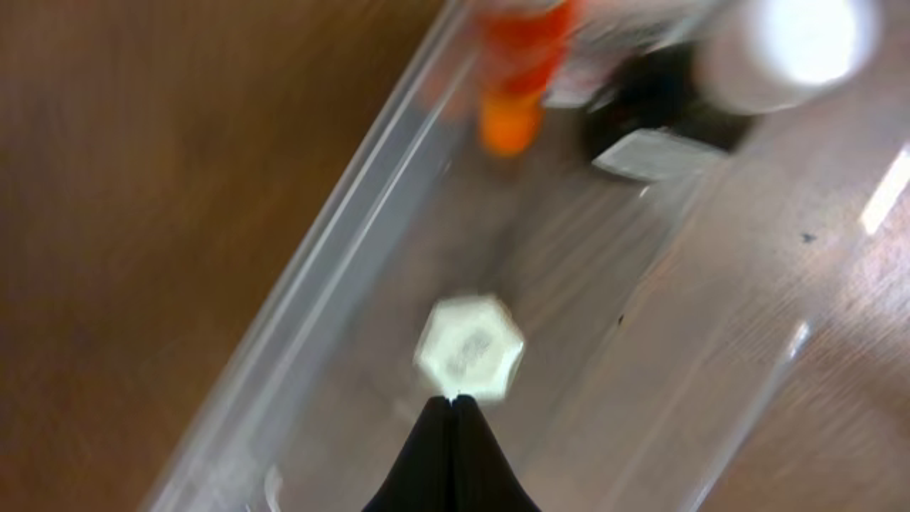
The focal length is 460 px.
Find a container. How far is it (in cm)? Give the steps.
Position in the image: (664, 282)
Edges: (347, 170), (756, 416)
Span in pixels = √((756 - 347)² + (416 - 170)²) = 477 px
Real span ≈ 23.8 cm
Distance from the camera = focal length · real span / span in pixels = 460 · 23.8 / 477 = 23.0 cm
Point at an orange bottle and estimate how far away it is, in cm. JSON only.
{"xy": [526, 26], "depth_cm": 12.3}
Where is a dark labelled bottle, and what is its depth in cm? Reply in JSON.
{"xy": [674, 111], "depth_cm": 14.9}
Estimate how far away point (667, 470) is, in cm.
22.9
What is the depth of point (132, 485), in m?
0.238
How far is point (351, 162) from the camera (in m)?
0.233
